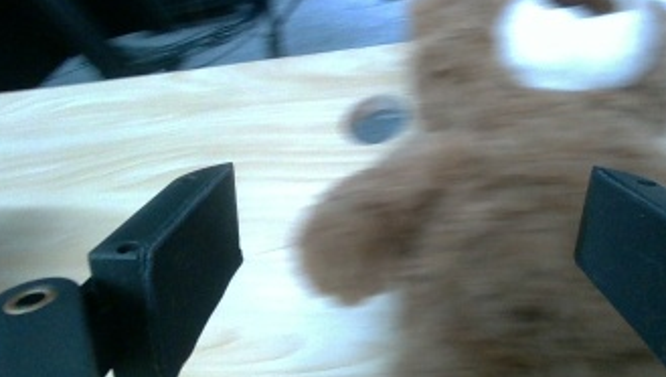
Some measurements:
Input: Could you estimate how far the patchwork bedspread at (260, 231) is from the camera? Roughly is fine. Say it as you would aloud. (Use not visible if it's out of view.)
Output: not visible
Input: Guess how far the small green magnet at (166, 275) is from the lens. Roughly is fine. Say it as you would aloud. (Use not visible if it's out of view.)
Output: not visible
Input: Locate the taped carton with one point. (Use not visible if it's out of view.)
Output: not visible
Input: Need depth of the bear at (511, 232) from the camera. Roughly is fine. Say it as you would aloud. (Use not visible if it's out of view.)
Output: fifteen centimetres
